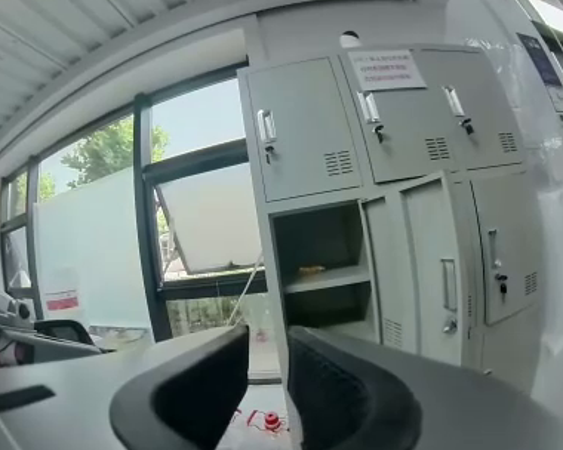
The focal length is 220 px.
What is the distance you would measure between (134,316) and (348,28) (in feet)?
8.182

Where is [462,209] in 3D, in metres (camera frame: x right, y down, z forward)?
(0.508, -0.041, 0.535)

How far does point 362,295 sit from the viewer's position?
2.564ft

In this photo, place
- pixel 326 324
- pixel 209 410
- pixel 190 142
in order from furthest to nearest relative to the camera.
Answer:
pixel 190 142, pixel 326 324, pixel 209 410

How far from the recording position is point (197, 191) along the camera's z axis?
1.478 m

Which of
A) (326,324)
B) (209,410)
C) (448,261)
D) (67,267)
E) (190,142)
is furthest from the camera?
(190,142)

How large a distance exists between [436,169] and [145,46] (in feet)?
5.870

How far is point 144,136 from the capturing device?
142.6cm

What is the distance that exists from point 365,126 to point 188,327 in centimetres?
159.5

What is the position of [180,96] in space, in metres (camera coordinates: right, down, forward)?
(-0.782, -1.001, 1.498)

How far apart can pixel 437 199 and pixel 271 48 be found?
1299 mm

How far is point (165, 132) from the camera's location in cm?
150.5

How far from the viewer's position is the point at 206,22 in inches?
42.71

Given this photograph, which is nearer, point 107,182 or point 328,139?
point 328,139

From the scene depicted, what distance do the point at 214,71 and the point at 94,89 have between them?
933 millimetres

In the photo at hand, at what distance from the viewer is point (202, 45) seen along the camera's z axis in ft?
3.809

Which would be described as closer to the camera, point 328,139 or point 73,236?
point 328,139

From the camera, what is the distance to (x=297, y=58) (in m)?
0.596

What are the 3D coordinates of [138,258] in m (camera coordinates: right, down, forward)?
(-1.047, 0.251, 1.459)

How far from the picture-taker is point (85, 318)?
39.53 inches

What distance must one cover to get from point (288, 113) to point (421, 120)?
386 millimetres

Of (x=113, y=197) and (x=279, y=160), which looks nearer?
(x=279, y=160)

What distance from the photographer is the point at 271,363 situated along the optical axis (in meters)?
1.437
